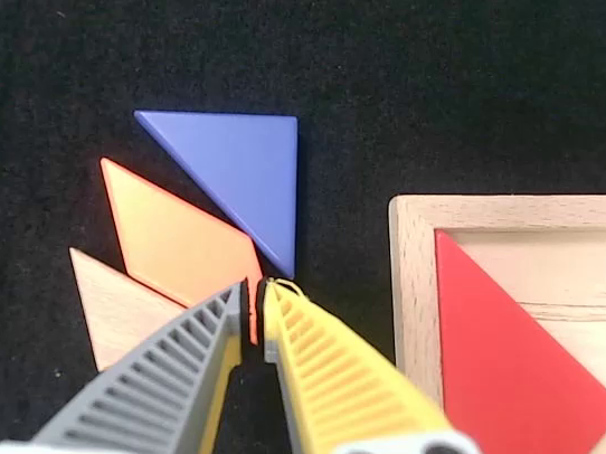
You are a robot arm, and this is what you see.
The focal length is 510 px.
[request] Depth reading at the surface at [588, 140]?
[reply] About 16.6 centimeters
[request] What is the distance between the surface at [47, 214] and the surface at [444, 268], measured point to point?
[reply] About 11.4 centimeters
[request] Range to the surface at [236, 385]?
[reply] About 14.2 centimeters
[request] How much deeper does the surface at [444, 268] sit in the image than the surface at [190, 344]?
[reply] About 4.2 centimeters
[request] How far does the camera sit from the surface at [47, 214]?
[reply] About 14.4 centimeters
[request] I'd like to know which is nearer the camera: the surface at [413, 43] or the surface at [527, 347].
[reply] The surface at [527, 347]
